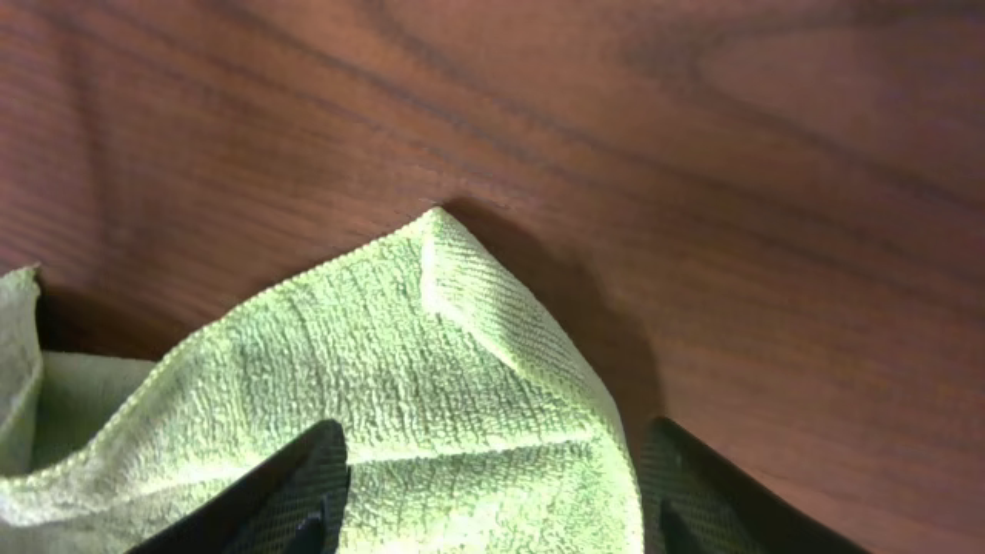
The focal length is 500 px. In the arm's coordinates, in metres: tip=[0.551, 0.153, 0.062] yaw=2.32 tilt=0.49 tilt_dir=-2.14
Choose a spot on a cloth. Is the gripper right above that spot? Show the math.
Cloth: pixel (402, 343)
Going straight down, the gripper lands at: (512, 400)
Gap right in the picture ≈ -0.035 m
Gap up in the picture ≈ 0.016 m
Picture right, in the arm's axes = (cos(yaw), sin(yaw)) = (cos(2.32), sin(2.32)) = (-0.681, 0.732)
Picture up, in the arm's axes = (-sin(yaw), cos(yaw)) = (-0.732, -0.681)
Move = gap right × picture right + gap up × picture up = -0.035 × (-0.681, 0.732) + 0.016 × (-0.732, -0.681) = (0.012, -0.037) m
Target = tip + move = (0.551, 0.153) + (0.012, -0.037) = (0.563, 0.116) m
Distance to move = √(0.012² + (-0.037)²) = 0.039 m
Lined up (within 0.02 m)? 0.039 ≥ 0.02, so no
